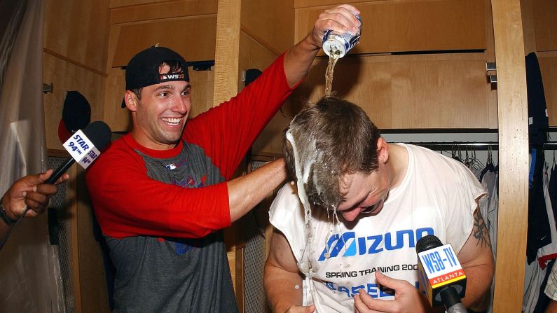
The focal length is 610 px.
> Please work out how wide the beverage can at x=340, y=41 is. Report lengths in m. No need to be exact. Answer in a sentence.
The breadth of the beverage can at x=340, y=41 is about 0.07m.
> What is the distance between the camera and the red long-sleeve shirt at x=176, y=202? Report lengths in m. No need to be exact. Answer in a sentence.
The red long-sleeve shirt at x=176, y=202 is at a depth of 1.60m.
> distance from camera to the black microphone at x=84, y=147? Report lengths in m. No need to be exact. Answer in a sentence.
The depth of the black microphone at x=84, y=147 is 1.55m.
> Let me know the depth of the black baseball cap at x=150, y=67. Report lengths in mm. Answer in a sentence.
Measured from the camera, the black baseball cap at x=150, y=67 is 1840mm away.
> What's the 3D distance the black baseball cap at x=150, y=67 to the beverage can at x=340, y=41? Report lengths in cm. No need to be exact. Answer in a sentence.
The real-world distance between the black baseball cap at x=150, y=67 and the beverage can at x=340, y=41 is approximately 59cm.
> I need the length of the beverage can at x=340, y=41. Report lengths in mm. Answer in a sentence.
Measured along its longest side, the beverage can at x=340, y=41 is about 113mm.
